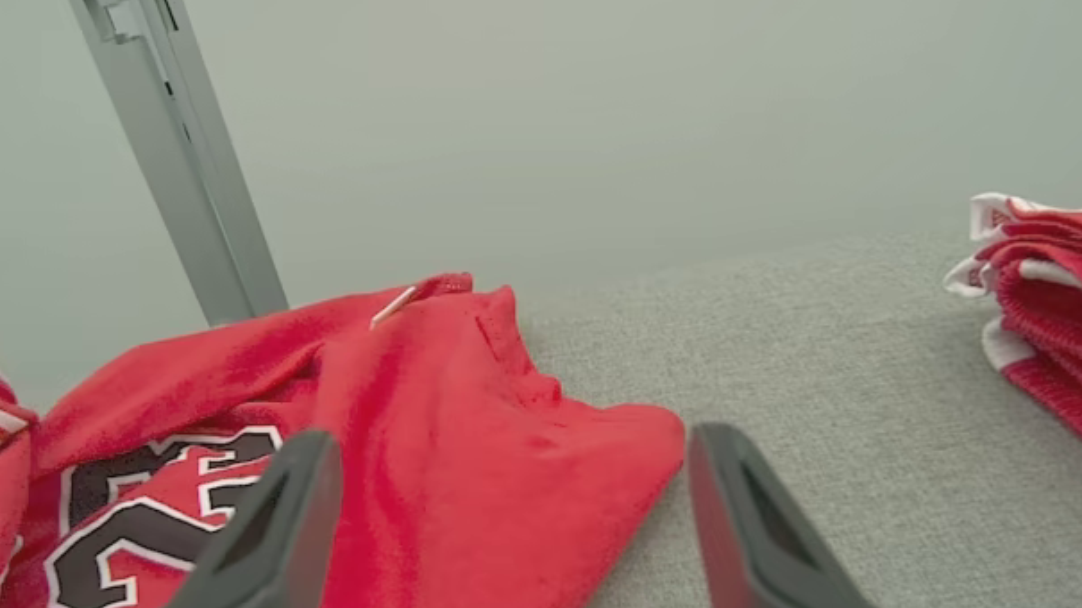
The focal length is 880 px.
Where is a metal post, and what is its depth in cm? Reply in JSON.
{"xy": [143, 49], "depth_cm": 62.5}
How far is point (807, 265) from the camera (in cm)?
37.7
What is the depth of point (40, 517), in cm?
27.5
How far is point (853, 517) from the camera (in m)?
0.238
